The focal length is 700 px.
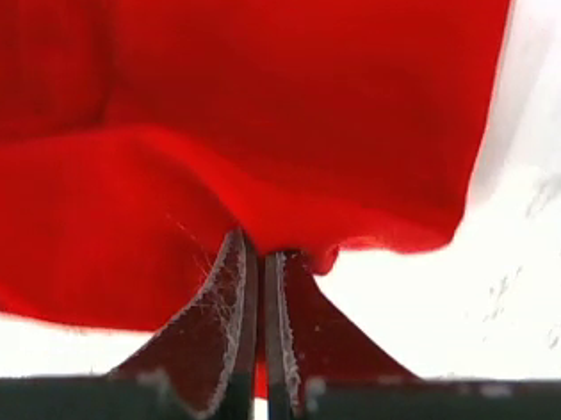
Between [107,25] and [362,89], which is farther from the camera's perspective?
[107,25]

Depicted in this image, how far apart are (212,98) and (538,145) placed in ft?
0.354

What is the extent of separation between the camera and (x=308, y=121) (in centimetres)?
23.2

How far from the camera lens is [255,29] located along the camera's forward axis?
22.8cm

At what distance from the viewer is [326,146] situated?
0.233m

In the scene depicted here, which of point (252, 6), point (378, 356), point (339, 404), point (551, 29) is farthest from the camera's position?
point (252, 6)

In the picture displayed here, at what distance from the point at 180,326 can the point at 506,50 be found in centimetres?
15.7

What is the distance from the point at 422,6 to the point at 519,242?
0.084m

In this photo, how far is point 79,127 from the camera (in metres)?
0.253

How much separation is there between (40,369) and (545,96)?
0.243 m

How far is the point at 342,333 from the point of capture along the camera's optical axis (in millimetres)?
93

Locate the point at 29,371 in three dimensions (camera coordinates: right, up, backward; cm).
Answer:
(-11.4, -7.3, -32.2)

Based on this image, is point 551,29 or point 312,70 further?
point 312,70

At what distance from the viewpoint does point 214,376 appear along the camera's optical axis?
0.077 meters

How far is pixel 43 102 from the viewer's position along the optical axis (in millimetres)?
254

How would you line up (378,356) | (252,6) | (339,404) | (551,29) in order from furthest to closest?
1. (252,6)
2. (551,29)
3. (378,356)
4. (339,404)

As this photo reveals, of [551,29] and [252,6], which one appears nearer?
[551,29]

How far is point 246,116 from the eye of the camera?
237 mm

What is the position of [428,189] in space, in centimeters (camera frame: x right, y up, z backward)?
(4.8, 0.7, -22.9)

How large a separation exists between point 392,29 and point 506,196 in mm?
66

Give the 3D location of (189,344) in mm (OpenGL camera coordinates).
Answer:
(-11, -17, -89)

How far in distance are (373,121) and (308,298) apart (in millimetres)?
131

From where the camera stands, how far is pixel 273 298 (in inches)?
4.21
